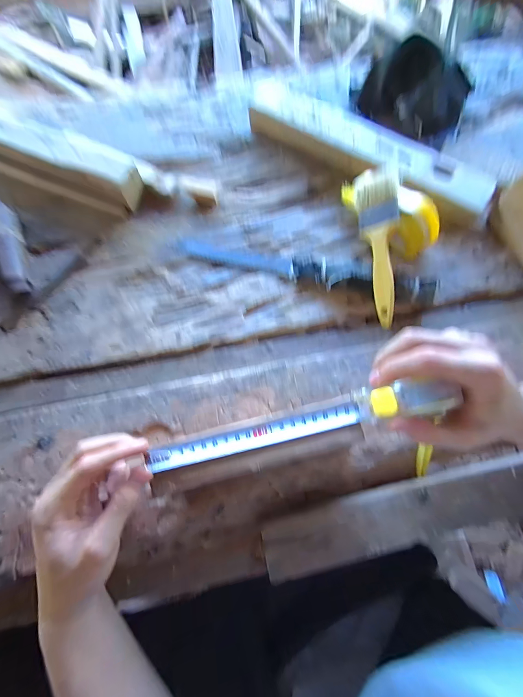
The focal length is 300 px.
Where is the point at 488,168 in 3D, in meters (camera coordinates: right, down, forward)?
(0.302, -0.240, 0.398)

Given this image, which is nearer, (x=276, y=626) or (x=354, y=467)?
(x=354, y=467)

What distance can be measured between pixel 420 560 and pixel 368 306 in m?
0.356

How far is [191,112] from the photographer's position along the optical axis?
1.497ft

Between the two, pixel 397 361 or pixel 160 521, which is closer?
pixel 397 361

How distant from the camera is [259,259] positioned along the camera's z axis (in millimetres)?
389

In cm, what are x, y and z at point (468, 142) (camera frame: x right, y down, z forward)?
(30.1, -29.9, 43.5)

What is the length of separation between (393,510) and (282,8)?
7.255 ft

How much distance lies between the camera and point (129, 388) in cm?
34.4

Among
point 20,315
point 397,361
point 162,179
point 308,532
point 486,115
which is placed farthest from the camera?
point 486,115

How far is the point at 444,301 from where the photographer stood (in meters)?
0.367

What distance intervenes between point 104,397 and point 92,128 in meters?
0.410

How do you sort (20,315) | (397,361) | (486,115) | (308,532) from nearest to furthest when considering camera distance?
1. (397,361)
2. (308,532)
3. (20,315)
4. (486,115)

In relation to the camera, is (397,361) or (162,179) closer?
(397,361)

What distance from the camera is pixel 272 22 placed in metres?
1.197

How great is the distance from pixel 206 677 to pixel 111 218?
57.2 centimetres

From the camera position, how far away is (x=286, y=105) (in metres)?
0.418

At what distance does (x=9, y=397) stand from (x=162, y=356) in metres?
0.177

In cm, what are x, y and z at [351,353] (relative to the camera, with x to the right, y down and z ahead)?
(10.6, 0.6, 34.9)

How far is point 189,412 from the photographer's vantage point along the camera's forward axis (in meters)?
0.330

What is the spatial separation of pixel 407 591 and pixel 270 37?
5.836ft

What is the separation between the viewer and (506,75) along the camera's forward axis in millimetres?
488

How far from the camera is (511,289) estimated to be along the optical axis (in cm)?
36.7
